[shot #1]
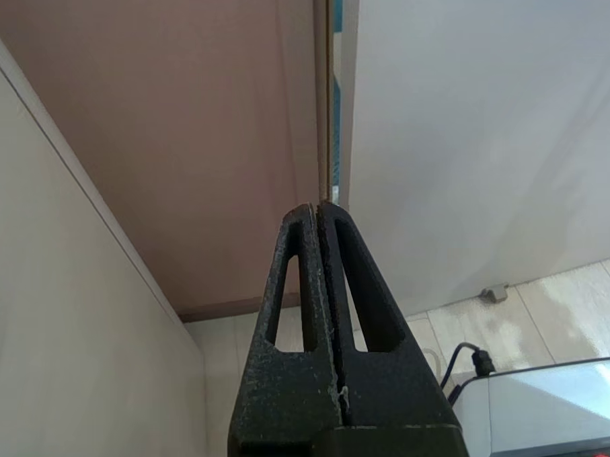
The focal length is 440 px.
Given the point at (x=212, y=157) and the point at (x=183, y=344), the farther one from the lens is the point at (x=183, y=344).
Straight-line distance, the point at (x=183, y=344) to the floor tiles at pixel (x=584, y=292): 791 millimetres.
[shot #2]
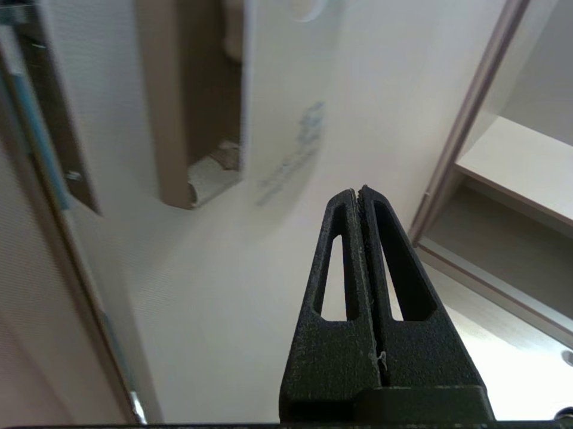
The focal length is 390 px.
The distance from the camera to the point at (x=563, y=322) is 1156 millimetres.
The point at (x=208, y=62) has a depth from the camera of 187 millimetres.
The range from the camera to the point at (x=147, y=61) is 179 millimetres.
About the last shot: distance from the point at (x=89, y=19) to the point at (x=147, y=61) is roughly 27 millimetres
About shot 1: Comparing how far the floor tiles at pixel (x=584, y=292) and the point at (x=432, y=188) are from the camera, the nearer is the point at (x=432, y=188).
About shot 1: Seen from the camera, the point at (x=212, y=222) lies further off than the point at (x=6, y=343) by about 428 millimetres.
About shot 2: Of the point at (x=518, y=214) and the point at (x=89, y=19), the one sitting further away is the point at (x=518, y=214).
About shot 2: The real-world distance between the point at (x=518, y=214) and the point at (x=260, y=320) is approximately 1374 millimetres.
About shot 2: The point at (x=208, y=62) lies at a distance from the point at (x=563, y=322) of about 1399 millimetres.
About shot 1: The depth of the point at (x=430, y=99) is 488 millimetres.
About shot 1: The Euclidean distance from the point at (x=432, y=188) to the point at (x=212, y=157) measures 308 millimetres.
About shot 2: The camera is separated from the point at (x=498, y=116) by 1371 millimetres.
